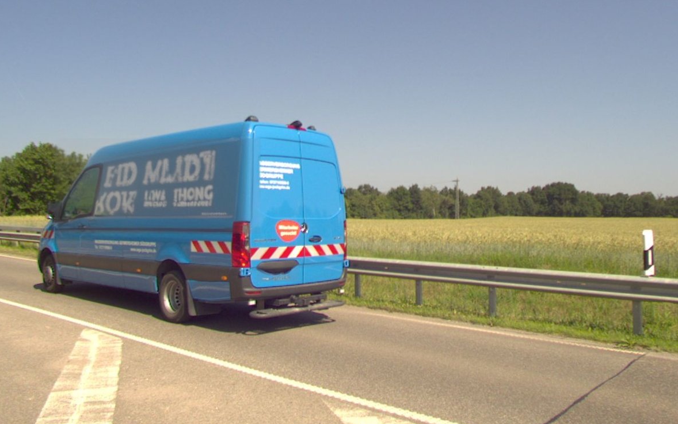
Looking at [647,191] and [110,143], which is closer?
[647,191]

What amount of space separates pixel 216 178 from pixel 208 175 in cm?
15

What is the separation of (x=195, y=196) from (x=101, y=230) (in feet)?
8.70

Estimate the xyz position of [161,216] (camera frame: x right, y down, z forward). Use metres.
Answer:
(-2.42, 0.06, 7.88)

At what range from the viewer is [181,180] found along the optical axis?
24.9ft

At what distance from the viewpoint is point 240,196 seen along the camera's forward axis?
672 centimetres

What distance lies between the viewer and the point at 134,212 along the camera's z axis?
8268 millimetres

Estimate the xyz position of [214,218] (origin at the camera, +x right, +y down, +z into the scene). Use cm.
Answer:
(-164, 8, 762)

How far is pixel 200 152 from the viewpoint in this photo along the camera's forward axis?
24.2 feet

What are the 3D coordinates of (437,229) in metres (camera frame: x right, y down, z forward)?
(1.55, 0.27, 9.00)

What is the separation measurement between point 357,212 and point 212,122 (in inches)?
84.4

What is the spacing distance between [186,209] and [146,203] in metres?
1.10

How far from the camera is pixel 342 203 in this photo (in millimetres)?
6947

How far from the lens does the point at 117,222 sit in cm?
861

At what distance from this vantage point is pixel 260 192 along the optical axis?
21.3 ft

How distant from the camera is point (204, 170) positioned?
722cm

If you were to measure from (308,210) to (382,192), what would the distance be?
1285 millimetres

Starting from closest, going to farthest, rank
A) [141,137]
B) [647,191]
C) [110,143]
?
[647,191], [141,137], [110,143]

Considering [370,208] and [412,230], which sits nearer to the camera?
[370,208]

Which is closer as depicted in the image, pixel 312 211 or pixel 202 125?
pixel 312 211

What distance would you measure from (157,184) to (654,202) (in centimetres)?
649

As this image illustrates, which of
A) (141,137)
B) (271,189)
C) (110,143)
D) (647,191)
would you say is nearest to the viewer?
(271,189)

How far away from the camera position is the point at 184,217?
745 centimetres
